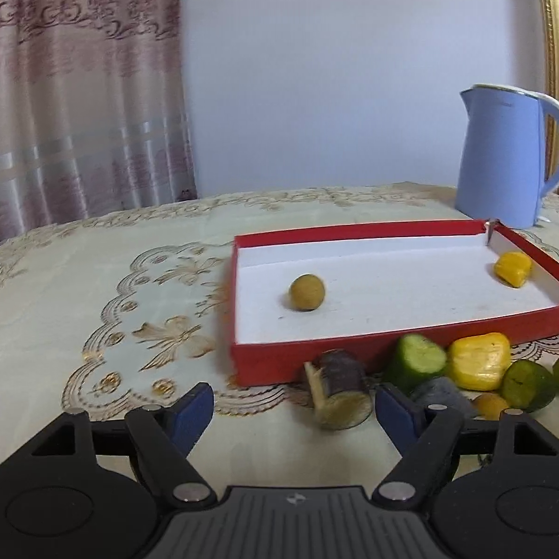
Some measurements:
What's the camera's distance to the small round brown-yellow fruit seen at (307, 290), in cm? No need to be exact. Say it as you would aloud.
Twenty-eight centimetres
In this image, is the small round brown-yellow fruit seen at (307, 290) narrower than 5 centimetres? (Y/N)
Y
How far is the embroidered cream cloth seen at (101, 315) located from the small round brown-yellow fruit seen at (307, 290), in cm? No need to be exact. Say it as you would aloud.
Nineteen centimetres
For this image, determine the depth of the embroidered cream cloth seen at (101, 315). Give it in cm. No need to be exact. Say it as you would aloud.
Twenty-nine centimetres
